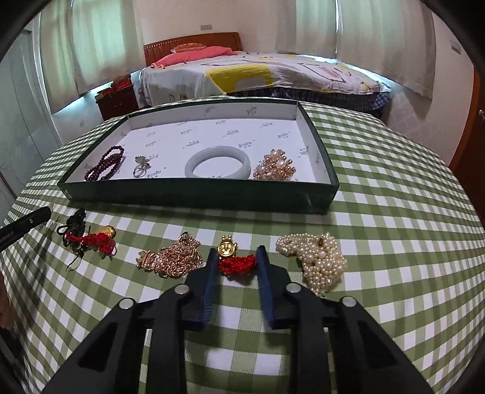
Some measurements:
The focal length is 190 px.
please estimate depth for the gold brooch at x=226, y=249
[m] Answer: Around 0.129 m.
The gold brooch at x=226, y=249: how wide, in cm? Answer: I'd estimate 1.4 cm.
